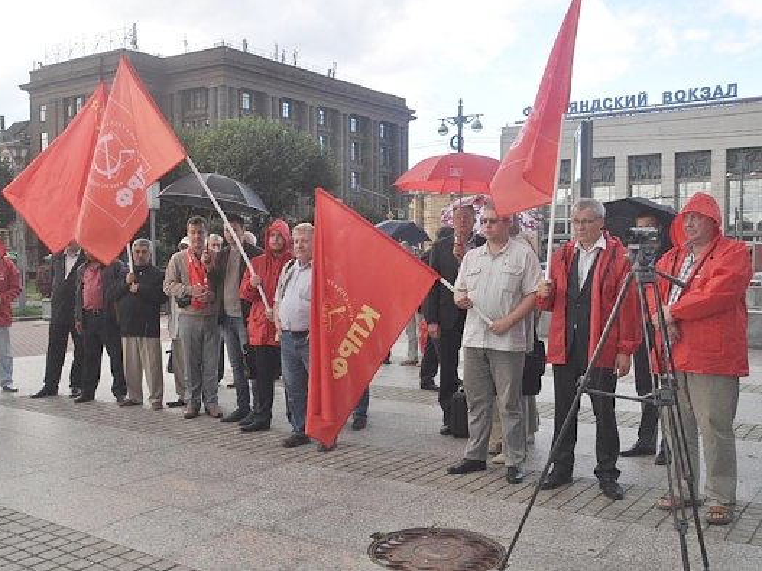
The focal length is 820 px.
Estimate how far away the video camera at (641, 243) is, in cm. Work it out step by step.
Edges: (643, 226), (643, 264)
True span ≈ 19.4 cm
Apparent span = 264 − 226 = 38 px
Distance = focal length × true span ÷ apparent span = 820 × 19.4 ÷ 38 = 418.6 cm
